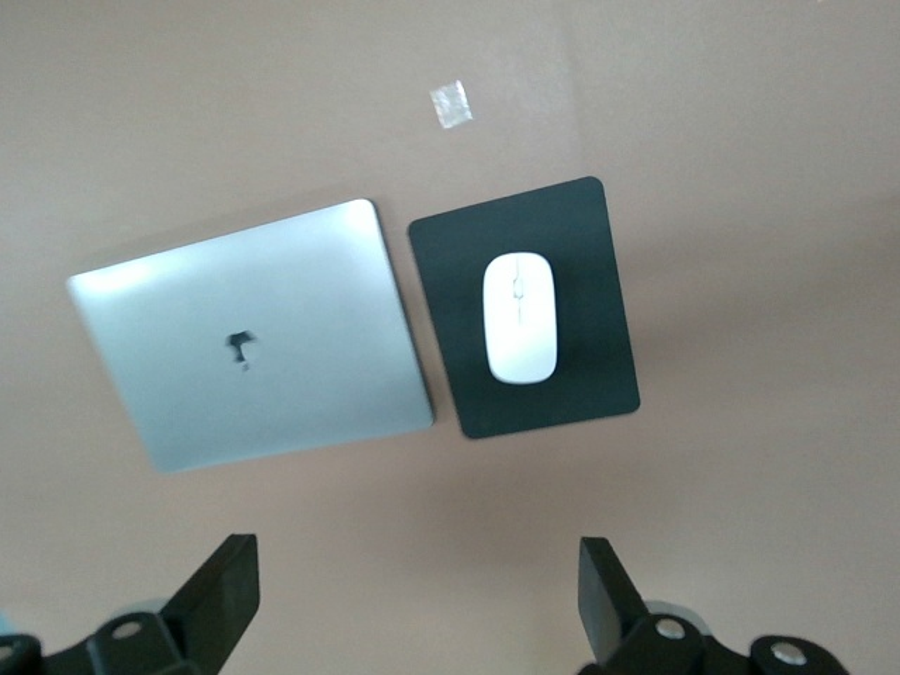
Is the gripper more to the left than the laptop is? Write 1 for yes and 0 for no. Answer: 0
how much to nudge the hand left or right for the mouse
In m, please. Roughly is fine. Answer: Should be 0.06 m to the right.
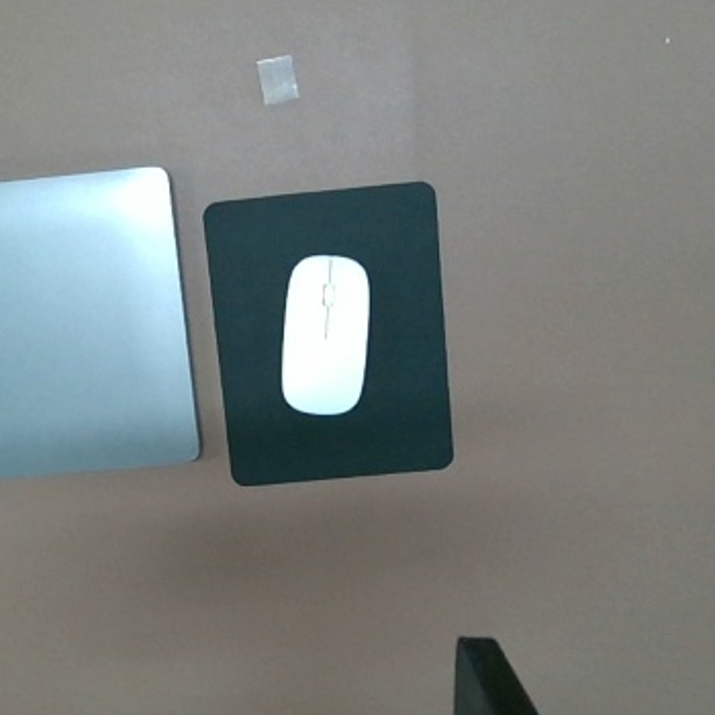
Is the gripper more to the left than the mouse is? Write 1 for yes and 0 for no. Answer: 1
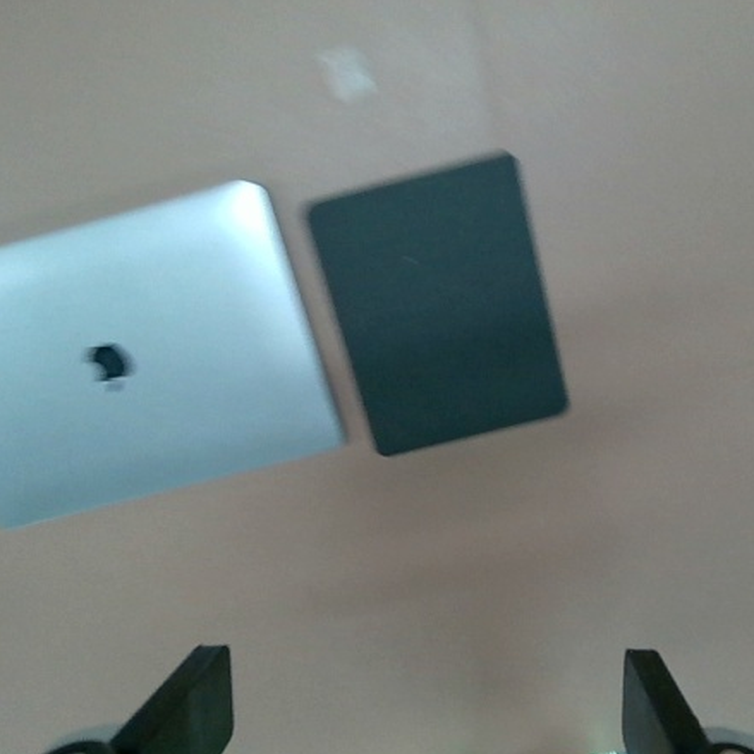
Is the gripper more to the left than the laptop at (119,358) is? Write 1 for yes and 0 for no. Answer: 0
